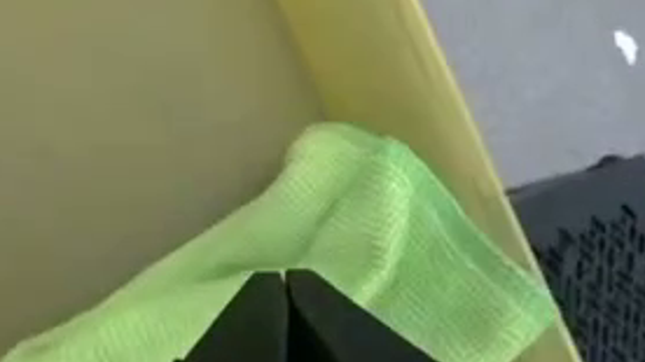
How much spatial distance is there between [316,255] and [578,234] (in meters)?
0.485

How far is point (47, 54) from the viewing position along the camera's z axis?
0.755ft

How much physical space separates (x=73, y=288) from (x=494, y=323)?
0.392ft

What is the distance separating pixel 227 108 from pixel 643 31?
1.392 meters

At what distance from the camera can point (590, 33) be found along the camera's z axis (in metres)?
1.433

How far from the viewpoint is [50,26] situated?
0.760ft

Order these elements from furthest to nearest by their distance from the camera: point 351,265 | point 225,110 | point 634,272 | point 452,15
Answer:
point 452,15 > point 634,272 > point 225,110 > point 351,265

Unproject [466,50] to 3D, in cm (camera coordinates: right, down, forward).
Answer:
(23.7, -22.2, 133.4)

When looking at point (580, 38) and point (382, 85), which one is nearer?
point (382, 85)

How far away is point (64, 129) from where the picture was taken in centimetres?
22.8

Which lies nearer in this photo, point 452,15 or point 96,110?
point 96,110

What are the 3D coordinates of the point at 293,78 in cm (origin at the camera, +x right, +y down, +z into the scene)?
(-1.1, -3.5, 25.8)

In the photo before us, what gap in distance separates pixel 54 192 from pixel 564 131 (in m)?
1.256

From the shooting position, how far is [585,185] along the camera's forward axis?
0.646 meters

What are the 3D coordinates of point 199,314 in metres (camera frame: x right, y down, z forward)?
(-0.029, 0.031, 0.177)

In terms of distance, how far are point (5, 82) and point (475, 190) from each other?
143 mm

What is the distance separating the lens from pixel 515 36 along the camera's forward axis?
4.513ft

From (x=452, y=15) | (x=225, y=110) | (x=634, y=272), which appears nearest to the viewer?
(x=225, y=110)

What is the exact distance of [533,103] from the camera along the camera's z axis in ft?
4.480

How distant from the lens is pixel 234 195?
0.244 metres

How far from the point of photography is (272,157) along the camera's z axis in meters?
0.251

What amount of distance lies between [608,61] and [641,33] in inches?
3.78

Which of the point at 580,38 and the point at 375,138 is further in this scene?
the point at 580,38
